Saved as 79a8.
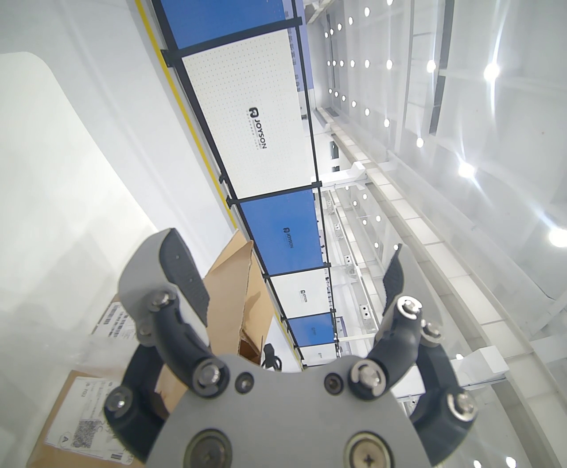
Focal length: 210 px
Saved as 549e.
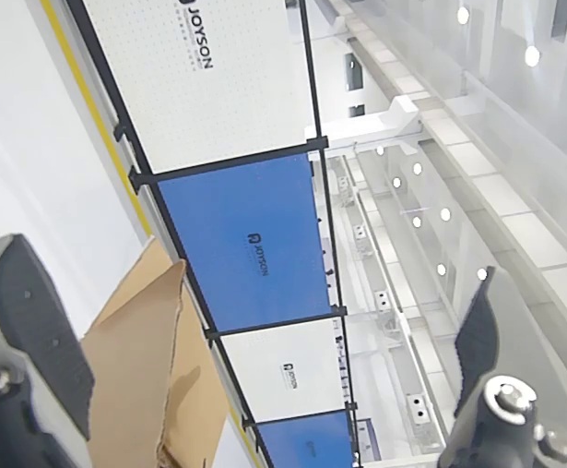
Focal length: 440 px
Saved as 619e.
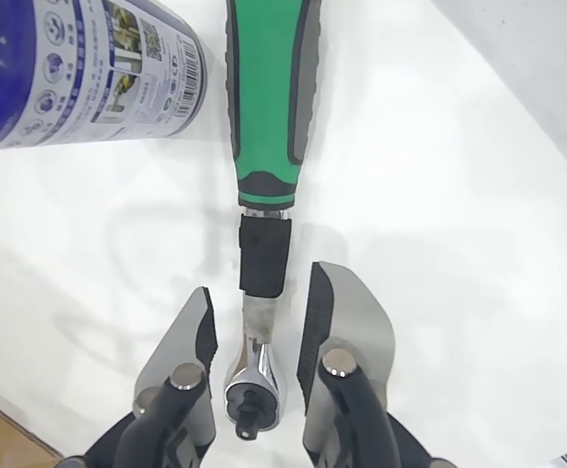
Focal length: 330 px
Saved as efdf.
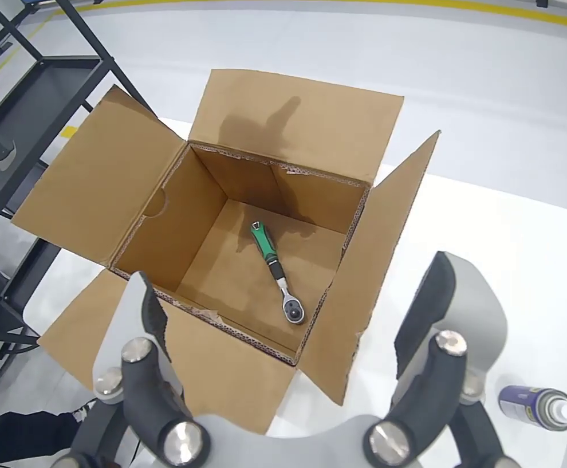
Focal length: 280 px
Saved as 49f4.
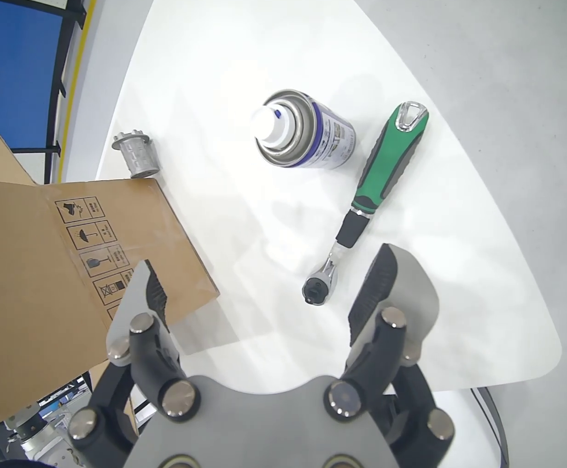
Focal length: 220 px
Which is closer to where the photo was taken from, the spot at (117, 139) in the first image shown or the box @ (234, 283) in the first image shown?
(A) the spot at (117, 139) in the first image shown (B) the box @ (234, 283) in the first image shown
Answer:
B
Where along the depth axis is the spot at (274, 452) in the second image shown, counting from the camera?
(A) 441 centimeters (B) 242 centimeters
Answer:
A
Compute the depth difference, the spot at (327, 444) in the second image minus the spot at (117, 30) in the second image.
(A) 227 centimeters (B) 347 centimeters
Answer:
A
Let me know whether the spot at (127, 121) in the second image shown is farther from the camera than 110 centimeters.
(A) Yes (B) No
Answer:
A
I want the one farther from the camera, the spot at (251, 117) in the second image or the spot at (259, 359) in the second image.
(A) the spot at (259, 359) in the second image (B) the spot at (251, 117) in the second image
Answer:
A
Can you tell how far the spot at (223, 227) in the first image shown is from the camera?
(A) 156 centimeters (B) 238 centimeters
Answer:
B
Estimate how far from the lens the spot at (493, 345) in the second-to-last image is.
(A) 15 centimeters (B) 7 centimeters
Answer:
B
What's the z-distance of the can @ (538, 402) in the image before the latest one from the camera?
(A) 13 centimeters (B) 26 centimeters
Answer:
B
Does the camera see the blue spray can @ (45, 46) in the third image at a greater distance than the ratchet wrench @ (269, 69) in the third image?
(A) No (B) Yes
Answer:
A
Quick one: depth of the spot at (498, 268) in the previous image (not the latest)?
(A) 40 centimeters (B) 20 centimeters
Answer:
A
